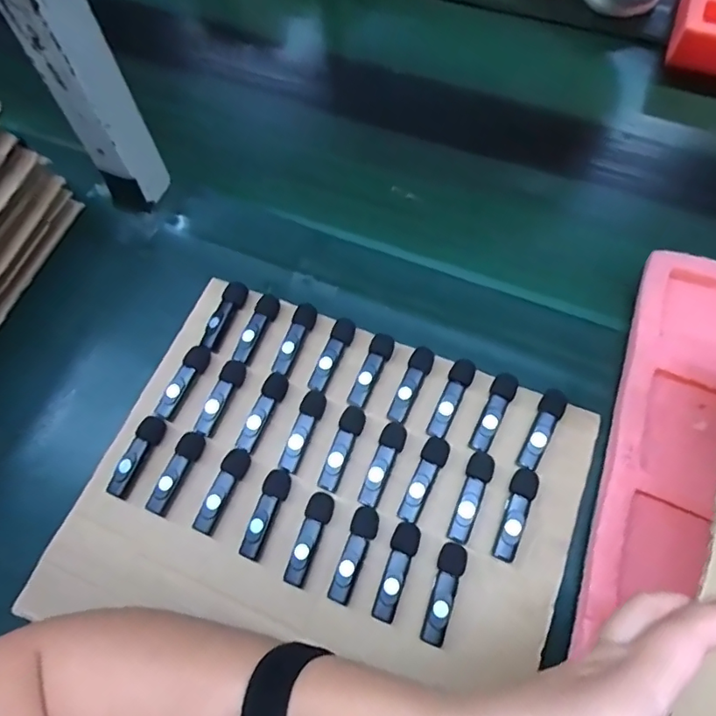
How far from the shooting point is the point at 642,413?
395 millimetres

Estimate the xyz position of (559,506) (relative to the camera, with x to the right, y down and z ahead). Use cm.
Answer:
(14.8, 10.9, 38.8)

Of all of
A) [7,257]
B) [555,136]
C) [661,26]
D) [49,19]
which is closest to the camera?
[49,19]

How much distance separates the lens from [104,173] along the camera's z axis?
0.47m

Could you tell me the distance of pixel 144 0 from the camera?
2.767 ft

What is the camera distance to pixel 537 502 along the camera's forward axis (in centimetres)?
39.1

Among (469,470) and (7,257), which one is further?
(7,257)

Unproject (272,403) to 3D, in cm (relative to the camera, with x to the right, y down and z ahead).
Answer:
(-6.8, 3.6, 41.9)

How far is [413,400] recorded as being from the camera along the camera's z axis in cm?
41.7

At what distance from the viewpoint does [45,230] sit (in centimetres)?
48.9

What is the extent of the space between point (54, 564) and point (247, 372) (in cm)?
19.6

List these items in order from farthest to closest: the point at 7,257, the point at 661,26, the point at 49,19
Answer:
the point at 661,26, the point at 7,257, the point at 49,19

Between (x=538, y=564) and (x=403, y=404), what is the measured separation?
148 mm

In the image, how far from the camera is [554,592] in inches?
14.33

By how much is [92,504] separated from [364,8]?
29.06 inches

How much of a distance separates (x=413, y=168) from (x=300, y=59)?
0.64 meters

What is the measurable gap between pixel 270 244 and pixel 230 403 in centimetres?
15.9

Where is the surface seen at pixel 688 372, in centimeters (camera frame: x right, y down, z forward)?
(25.1, 1.1, 40.2)

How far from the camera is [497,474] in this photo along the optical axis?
1.286 ft

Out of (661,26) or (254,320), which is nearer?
(254,320)

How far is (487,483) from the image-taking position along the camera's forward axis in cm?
39.0

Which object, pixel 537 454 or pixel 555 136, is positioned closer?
pixel 537 454

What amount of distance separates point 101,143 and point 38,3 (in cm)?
11.7
